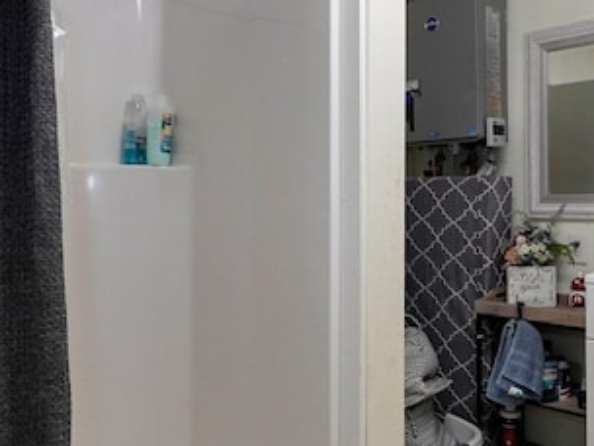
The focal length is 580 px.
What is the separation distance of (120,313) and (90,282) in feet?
0.43

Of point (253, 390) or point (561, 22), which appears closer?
point (253, 390)

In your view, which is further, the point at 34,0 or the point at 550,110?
the point at 550,110

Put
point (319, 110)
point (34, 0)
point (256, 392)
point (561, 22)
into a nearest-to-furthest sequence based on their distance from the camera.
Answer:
point (34, 0) < point (319, 110) < point (256, 392) < point (561, 22)

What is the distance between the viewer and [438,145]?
276 cm

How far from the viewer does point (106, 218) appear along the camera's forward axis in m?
1.90

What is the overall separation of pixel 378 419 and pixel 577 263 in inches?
58.1

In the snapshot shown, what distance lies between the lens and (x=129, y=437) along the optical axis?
1924mm

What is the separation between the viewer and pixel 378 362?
126cm

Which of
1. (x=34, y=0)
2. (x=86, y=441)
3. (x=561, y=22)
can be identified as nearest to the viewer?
(x=34, y=0)

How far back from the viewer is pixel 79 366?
73.4 inches

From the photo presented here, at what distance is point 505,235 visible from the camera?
248cm

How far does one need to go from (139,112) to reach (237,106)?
1.60 ft

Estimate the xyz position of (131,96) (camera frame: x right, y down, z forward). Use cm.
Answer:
(-52, -41, 199)

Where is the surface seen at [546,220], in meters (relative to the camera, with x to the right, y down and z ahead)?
(1.10, -0.01, 2.42)

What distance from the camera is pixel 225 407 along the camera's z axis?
1744mm

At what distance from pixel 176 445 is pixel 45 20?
1452mm

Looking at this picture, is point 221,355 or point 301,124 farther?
point 221,355

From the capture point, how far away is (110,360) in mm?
1912

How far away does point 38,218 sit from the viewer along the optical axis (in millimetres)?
839

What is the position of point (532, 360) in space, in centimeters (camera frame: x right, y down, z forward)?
(90, 53, 215)

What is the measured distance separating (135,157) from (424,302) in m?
1.36

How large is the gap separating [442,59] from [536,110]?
48 centimetres
